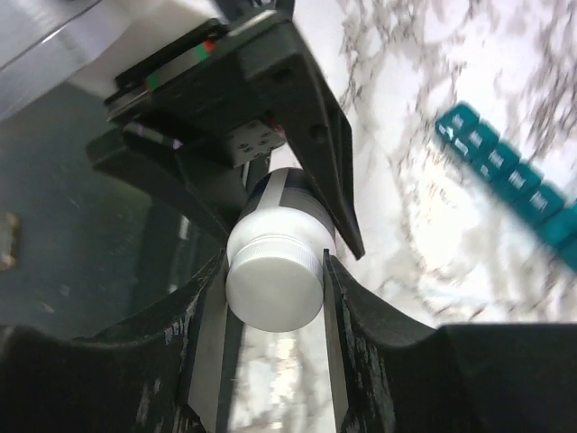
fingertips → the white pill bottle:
16 millimeters
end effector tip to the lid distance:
16 millimeters
